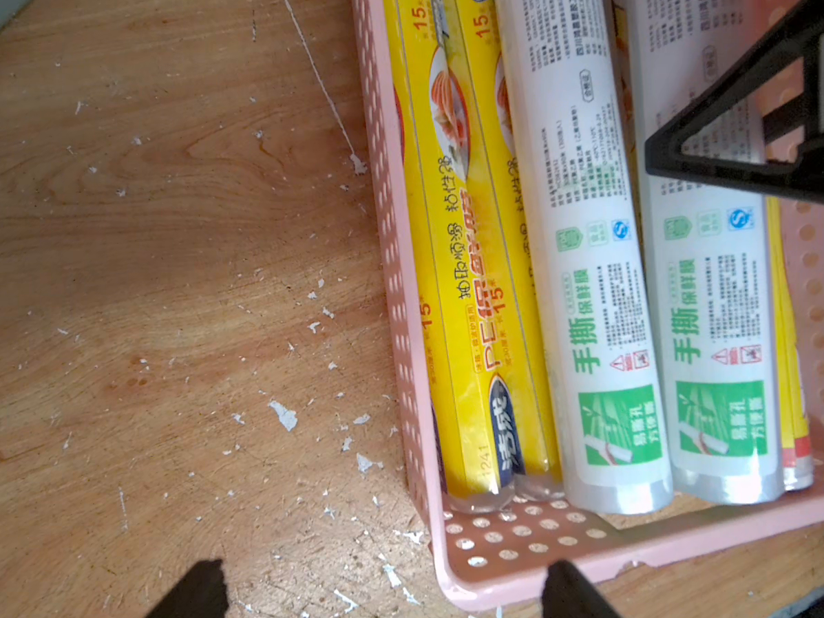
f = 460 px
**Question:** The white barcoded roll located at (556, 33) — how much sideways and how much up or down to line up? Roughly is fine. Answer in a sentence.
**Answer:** Go 8 centimetres to the right and 10 centimetres up.

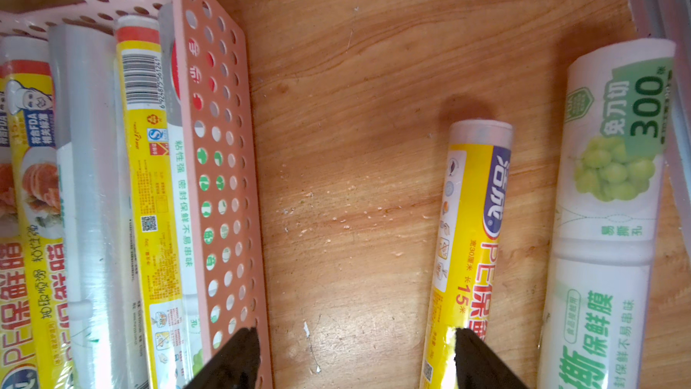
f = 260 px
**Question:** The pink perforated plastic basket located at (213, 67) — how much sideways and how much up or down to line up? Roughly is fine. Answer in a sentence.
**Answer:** Go 10 centimetres to the left and 8 centimetres up.

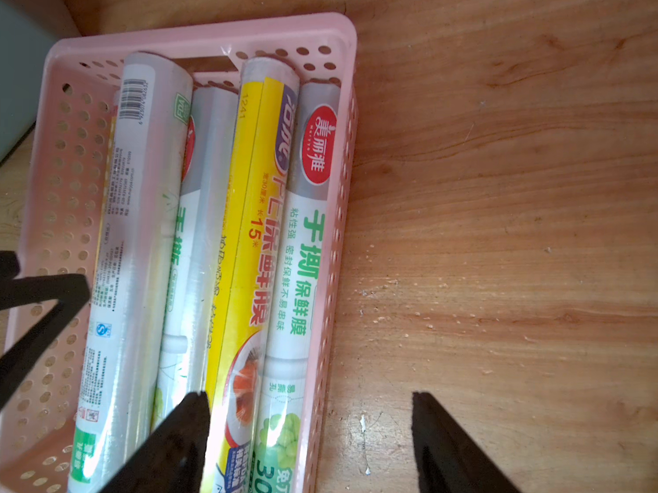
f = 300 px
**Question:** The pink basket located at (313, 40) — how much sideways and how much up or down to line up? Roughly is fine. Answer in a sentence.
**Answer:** Go 0 centimetres to the left and 11 centimetres up.

